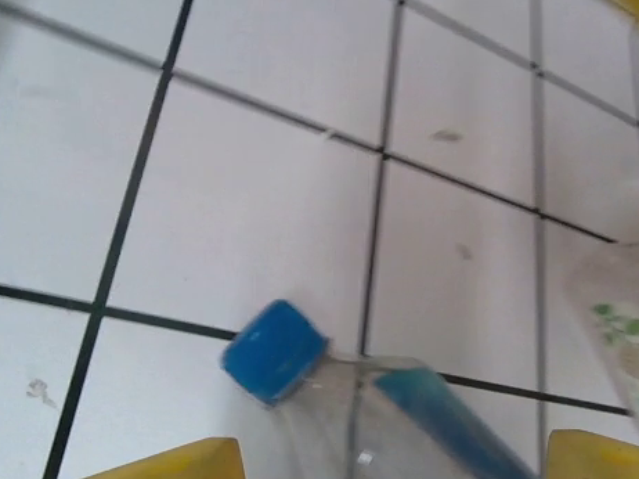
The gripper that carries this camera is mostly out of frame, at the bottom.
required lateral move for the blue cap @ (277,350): left
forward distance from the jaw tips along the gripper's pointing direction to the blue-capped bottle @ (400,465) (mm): 92
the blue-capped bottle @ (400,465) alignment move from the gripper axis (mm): right by 6, down by 100
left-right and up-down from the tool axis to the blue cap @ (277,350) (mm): left by 35, down by 31
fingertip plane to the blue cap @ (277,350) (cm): 7.5
